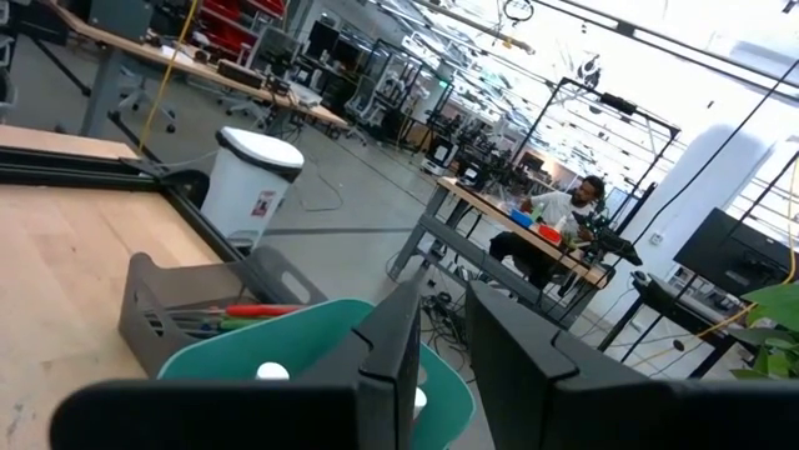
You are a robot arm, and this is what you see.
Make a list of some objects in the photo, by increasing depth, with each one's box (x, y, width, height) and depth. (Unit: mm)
1. gray plastic bin: [119, 246, 208, 132]; 372 mm
2. teal plastic bin: [159, 299, 315, 151]; 404 mm
3. red pen: [225, 305, 78, 13]; 461 mm
4. office chair: [0, 68, 17, 56]; 1735 mm
5. white trash can: [201, 126, 104, 122]; 2018 mm
6. black computer monitor: [674, 209, 124, 87]; 2166 mm
7. blue plastic bin: [511, 209, 22, 20]; 2650 mm
8. office chair: [117, 55, 59, 79]; 3213 mm
9. black computer monitor: [305, 21, 35, 38]; 5128 mm
10. black computer monitor: [331, 36, 30, 34]; 5188 mm
11. office chair: [345, 76, 32, 69]; 5367 mm

